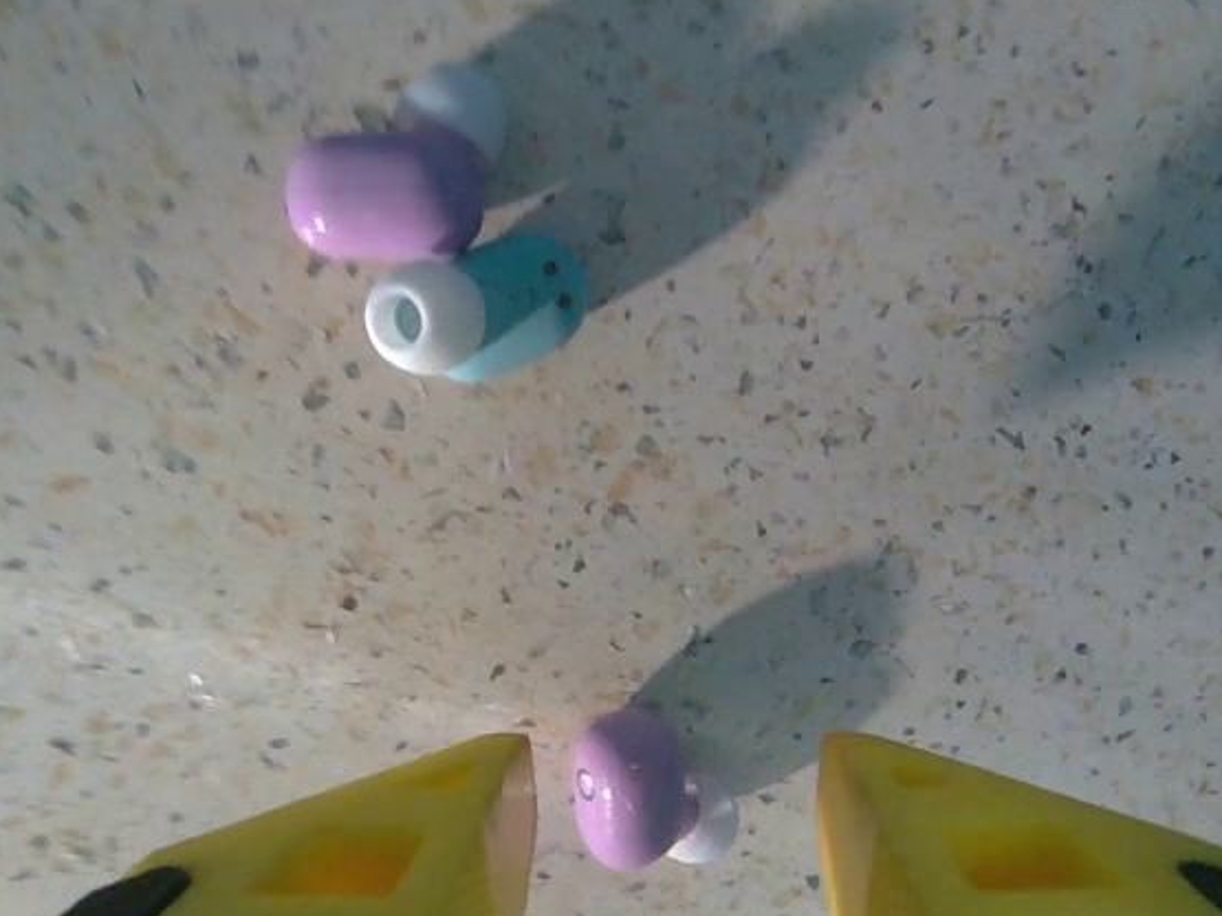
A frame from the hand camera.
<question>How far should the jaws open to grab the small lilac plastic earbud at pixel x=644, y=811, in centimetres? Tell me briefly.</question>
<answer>The real width of the small lilac plastic earbud at pixel x=644, y=811 is roughly 1.7 centimetres.</answer>
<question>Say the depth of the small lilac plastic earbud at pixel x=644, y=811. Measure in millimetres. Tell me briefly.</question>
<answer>The camera is separated from the small lilac plastic earbud at pixel x=644, y=811 by 111 millimetres.</answer>
